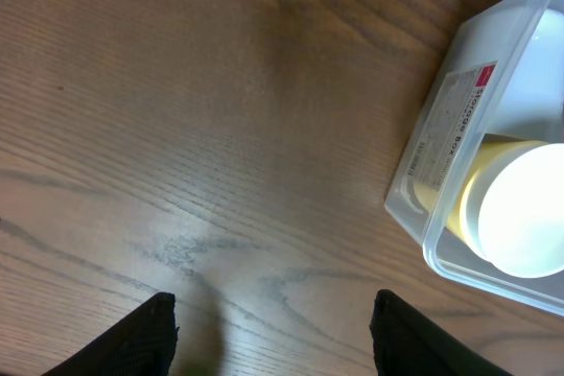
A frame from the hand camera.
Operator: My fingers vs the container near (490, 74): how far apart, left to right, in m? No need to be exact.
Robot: 0.13 meters right
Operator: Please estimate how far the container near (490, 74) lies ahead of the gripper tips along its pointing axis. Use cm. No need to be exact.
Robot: ~13 centimeters
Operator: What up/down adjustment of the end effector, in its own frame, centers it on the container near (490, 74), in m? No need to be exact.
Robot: 0.05 meters up
